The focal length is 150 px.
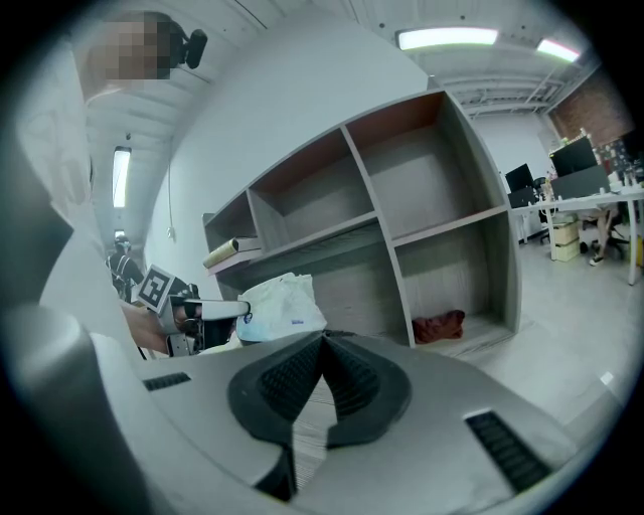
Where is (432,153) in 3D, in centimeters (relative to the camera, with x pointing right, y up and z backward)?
(29.8, 27.7, -31.5)

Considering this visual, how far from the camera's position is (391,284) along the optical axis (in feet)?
1.329

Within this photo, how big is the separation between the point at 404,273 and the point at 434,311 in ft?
0.477

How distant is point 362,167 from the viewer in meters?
0.272

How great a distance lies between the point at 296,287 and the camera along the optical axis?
0.634 ft

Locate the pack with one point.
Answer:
[280,302]

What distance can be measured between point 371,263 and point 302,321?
0.302 m

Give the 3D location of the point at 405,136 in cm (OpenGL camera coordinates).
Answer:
(23.3, 33.6, -33.3)

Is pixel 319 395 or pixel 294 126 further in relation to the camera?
pixel 294 126

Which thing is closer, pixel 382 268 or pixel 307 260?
pixel 382 268

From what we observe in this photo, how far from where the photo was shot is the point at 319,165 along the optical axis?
41.9 centimetres

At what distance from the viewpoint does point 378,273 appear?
1.366ft

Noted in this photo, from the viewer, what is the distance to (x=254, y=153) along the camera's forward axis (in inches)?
22.31

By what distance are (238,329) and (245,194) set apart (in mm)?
389

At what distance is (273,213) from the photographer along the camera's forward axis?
18.87 inches

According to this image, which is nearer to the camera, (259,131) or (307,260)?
(307,260)

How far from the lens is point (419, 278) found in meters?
0.371

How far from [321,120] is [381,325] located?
711 millimetres
